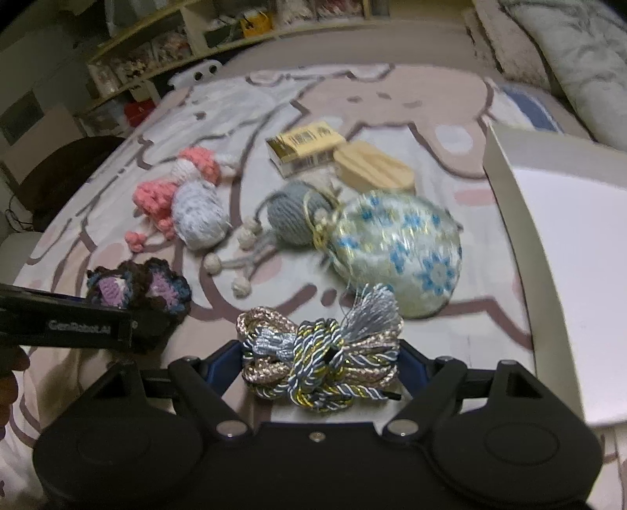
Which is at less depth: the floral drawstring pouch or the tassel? The tassel
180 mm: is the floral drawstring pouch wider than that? Nope
